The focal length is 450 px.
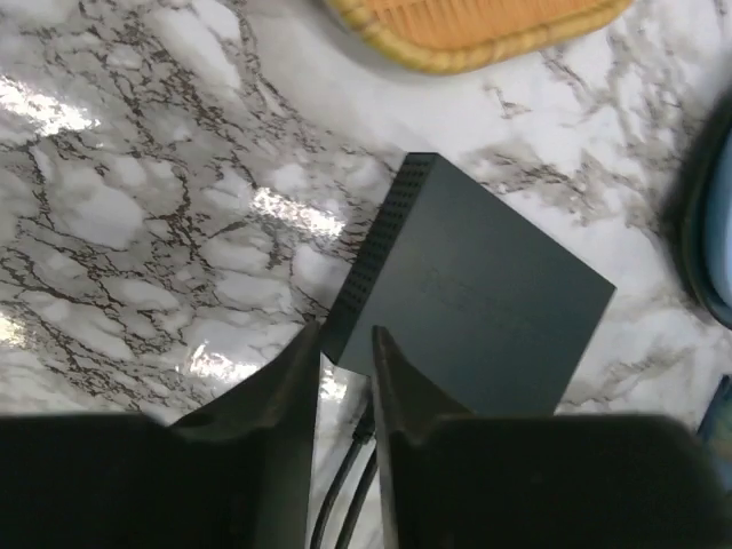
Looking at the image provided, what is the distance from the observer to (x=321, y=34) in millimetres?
177

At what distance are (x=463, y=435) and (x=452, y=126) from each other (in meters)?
0.205

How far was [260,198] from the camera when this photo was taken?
18.1 centimetres

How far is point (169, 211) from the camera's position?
166 mm

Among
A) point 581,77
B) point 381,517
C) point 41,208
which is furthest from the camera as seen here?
point 581,77

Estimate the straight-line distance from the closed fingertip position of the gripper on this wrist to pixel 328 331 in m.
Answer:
0.055

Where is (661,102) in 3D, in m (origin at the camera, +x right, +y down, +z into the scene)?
(0.190, -0.115, 0.287)

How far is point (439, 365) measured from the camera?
0.705 feet

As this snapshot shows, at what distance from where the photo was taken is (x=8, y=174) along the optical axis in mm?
142

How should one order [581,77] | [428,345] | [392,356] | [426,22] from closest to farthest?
[392,356] → [426,22] → [428,345] → [581,77]

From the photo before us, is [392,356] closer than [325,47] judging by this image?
Yes

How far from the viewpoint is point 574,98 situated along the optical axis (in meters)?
0.249

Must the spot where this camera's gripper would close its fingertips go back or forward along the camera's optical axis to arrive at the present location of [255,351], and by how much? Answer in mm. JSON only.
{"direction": "forward", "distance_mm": 47}

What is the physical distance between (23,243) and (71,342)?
0.126 ft

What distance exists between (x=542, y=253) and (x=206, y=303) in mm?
164

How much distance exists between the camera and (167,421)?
18.5 centimetres

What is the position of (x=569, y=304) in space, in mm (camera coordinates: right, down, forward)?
(112, 14, 249)

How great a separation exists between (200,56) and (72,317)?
10.4cm

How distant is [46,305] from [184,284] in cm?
4.6

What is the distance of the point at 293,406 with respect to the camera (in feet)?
0.274

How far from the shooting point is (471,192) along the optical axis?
198 mm

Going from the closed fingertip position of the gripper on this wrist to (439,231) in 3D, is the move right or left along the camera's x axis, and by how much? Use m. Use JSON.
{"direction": "right", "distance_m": 0.037}

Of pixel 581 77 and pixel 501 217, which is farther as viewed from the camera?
pixel 581 77

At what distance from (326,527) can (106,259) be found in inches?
6.98

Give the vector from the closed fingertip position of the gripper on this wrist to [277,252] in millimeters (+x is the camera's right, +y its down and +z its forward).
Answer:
(-32, -30, 41)

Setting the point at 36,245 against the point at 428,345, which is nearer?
the point at 36,245

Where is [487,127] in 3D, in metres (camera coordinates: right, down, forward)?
(0.060, -0.077, 0.226)
